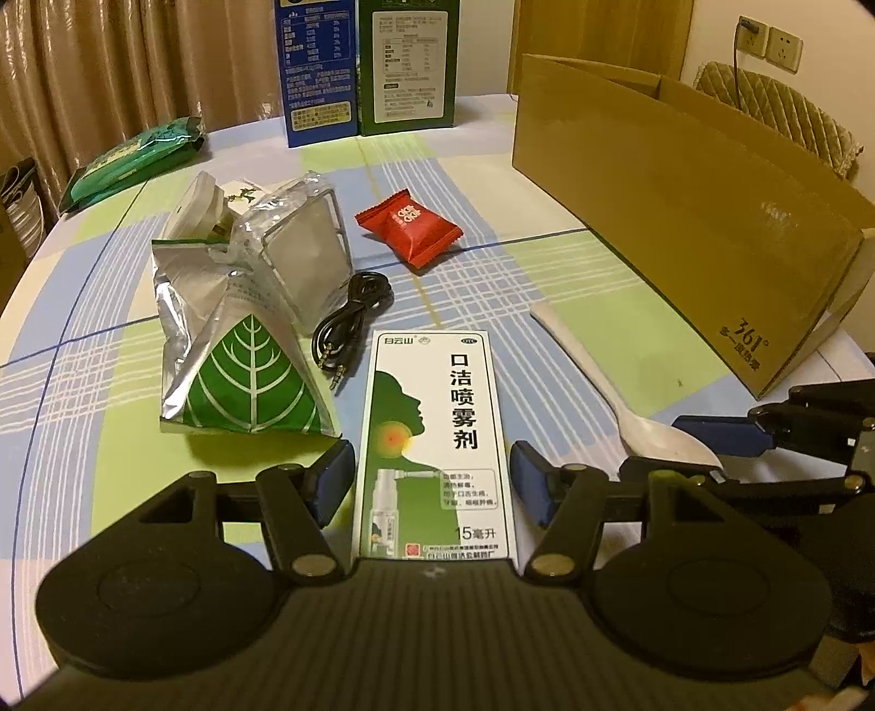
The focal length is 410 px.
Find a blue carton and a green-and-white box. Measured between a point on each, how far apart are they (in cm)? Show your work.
Blue carton: pixel (314, 30), depth ≈ 33.1 cm
Green-and-white box: pixel (432, 482), depth ≈ 13.2 cm
Gap in the image plane ≈ 41.4 cm
Depth gap = 33.1 − 13.2 = 19.9 cm
Distance = √(gap in the image plane² + depth gap²) = √(41.4² + 19.9²) = 45.9 cm
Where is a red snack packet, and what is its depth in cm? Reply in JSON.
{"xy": [417, 233], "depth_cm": 26.6}
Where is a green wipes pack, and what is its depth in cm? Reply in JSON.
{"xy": [156, 151], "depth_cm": 37.0}
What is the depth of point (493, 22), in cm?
58.1
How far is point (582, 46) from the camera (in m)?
0.580
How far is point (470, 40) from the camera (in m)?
0.672
